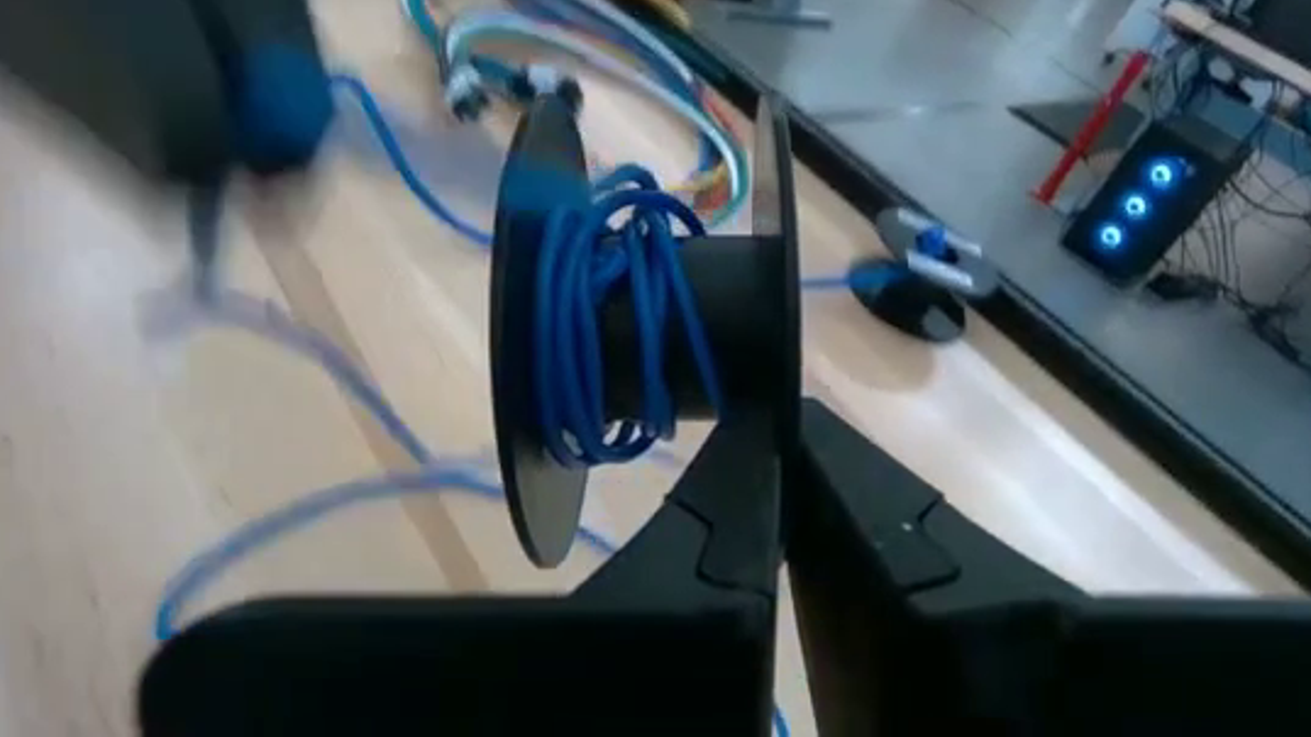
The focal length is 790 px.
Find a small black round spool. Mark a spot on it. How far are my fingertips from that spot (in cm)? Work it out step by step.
Where the fingertips would meet: at (786, 424), depth ≈ 10.9 cm
Small black round spool: at (911, 286), depth ≈ 39.0 cm
Ahead = object depth − fingertip depth = 39.0 − 10.9 = 28.1 cm
Right of the fingertips ≈ 8.9 cm
Down from the fingertips ≈ -2.0 cm
Total distance = √(ahead² + right² + down²) = √(28.1² + 8.9² + (-2.0)²) = 29.5 cm
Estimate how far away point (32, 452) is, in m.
0.202
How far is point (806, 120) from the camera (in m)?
0.505
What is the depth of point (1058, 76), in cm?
423.6
